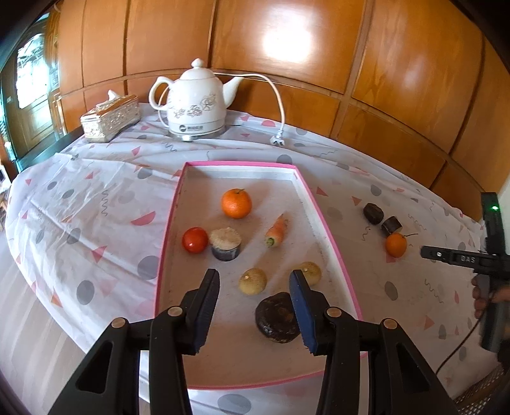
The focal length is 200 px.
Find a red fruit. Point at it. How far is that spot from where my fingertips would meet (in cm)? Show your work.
Where the fingertips would meet: at (253, 273), depth ≈ 13.1 cm
Red fruit: at (195, 239), depth ≈ 20.3 cm
Forward = object depth - fingertip depth = 20.3 - 13.1 = 7.2 cm
Right of the fingertips ≈ -6.2 cm
Down from the fingertips ≈ -1.6 cm
Total distance = √(forward² + right² + down²) = √(7.2² + (-6.2)² + (-1.6)²) = 9.6 cm
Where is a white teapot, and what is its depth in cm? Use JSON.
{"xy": [199, 100], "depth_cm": 35.5}
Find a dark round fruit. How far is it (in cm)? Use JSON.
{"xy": [275, 317], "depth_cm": 15.0}
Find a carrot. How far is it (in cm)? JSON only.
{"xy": [275, 235], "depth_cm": 22.3}
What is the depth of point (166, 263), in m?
0.19
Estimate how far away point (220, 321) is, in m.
0.17
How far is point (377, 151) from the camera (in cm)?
45.0
